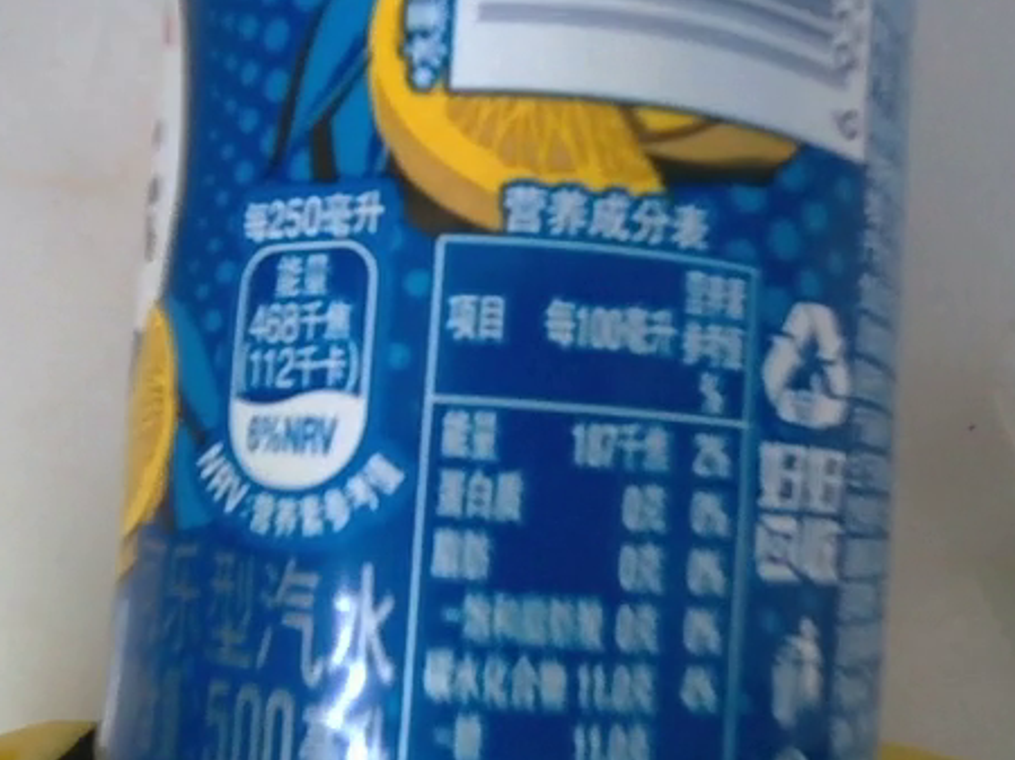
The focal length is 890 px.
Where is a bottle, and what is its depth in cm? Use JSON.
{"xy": [501, 551], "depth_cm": 5.8}
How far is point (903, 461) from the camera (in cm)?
10.6
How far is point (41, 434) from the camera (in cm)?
10.0
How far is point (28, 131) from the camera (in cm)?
10.1
